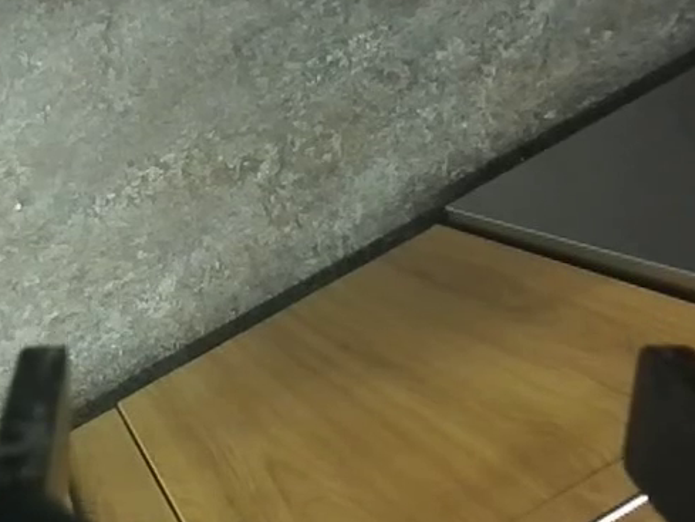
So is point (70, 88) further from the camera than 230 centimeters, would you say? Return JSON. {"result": false}
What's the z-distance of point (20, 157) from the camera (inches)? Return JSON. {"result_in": 48.9}
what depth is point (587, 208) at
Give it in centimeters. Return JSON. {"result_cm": 114.5}
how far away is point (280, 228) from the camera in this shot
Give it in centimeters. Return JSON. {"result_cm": 138.2}
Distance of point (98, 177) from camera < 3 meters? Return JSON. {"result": true}
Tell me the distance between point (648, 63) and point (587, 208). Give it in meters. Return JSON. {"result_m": 0.477}
